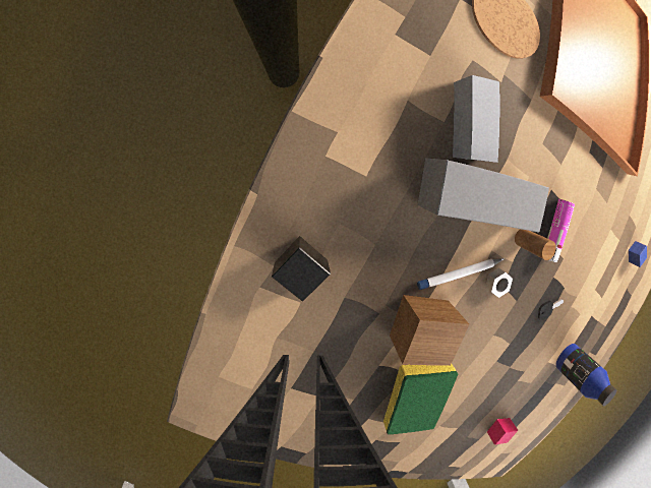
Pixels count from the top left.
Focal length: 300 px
how far is it the cylinder at <535, 244> to the block at <301, 268>
About 22.7 cm
Find the distance between the nut at <501, 286> and the camera.
About 29.1 cm
Which has the lower depth value, the block at <301, 268> or the sponge at <418, 398>?
The block
distance from camera to the pen at <457, 273>?
About 27.8 cm
Can you tell how far the cylinder at <535, 244> is from the camera?
About 24.7 cm
Is the gap between the camera and the surface at <390, 340> smaller than 20 cm? (Y/N)
N
I'm trying to figure out if the surface at <171, 15> or the surface at <56, 210> is closer to the camera. Which?
The surface at <171, 15>
